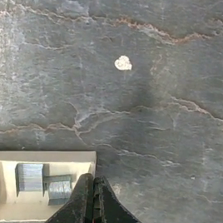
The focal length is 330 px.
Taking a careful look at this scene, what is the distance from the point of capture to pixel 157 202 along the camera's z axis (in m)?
0.159

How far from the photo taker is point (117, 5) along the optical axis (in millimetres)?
135

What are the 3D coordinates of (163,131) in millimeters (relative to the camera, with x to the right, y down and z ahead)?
(24, 9, 149)

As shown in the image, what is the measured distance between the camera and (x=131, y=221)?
0.092m

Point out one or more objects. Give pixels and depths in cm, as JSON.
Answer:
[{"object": "small white crumb", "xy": [122, 63], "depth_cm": 14.1}]

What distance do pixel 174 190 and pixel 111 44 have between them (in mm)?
75

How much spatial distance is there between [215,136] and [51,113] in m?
0.075

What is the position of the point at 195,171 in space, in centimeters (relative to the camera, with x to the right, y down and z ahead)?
(4.0, 2.8, 15.5)

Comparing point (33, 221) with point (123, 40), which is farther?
point (33, 221)

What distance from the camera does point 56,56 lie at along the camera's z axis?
0.459 ft

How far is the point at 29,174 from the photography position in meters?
0.147

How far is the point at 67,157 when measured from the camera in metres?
0.146

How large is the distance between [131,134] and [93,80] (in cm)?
3.0

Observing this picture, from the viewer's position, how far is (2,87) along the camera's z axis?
0.470ft

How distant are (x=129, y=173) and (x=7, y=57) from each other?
76mm

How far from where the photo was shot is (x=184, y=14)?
0.136 metres
